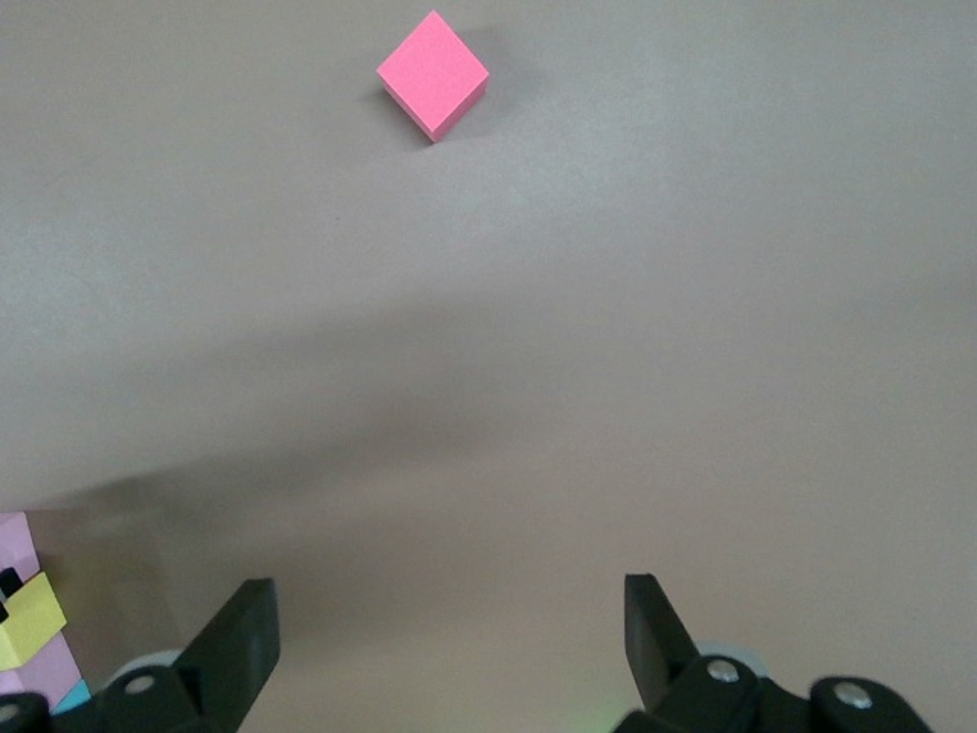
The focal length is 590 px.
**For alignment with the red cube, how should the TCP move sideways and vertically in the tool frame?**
left: 0.027 metres, then up: 0.241 metres

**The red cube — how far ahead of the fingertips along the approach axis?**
0.292 metres

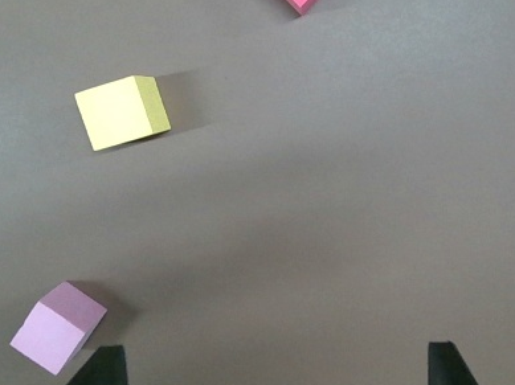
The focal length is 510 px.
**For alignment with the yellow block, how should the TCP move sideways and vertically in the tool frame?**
left: 0.170 metres, then up: 0.069 metres

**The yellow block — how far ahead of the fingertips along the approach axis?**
0.348 metres

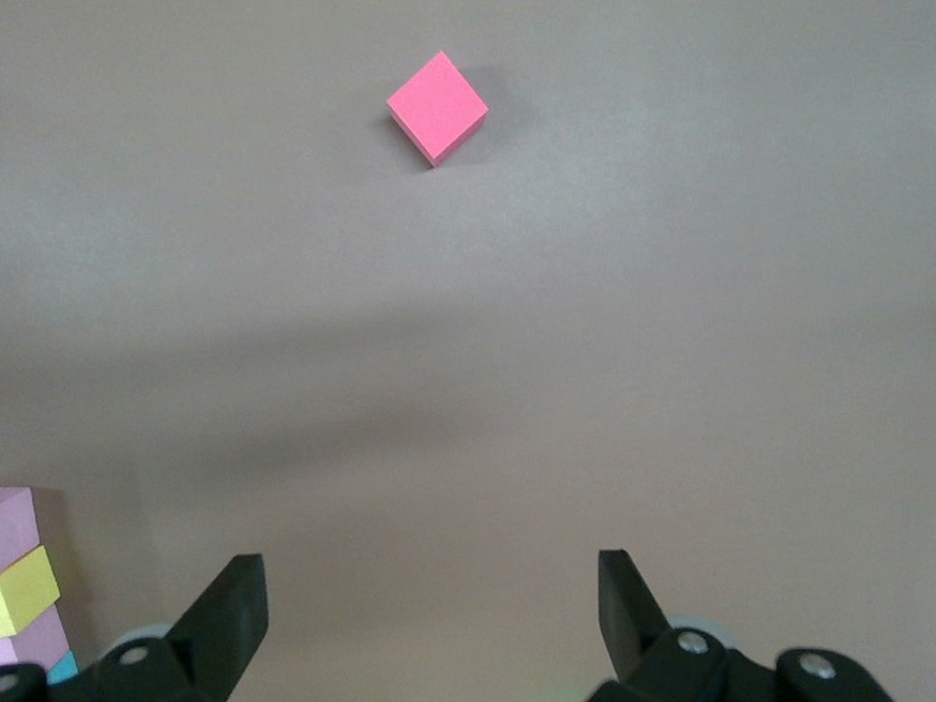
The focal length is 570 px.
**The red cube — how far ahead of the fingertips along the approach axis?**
0.315 metres

